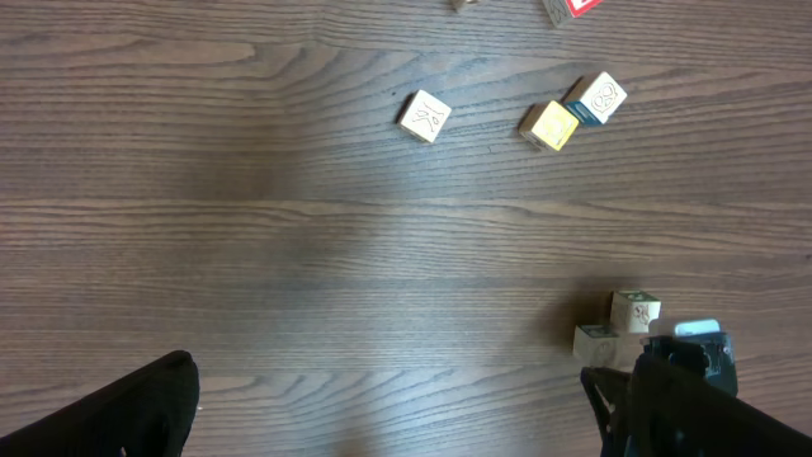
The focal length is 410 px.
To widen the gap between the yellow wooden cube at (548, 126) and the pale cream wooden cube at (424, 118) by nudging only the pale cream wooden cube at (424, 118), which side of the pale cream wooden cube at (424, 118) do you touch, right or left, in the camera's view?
right
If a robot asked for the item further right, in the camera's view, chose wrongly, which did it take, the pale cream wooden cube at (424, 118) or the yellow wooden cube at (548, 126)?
the pale cream wooden cube
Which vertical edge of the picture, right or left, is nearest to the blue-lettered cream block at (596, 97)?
right
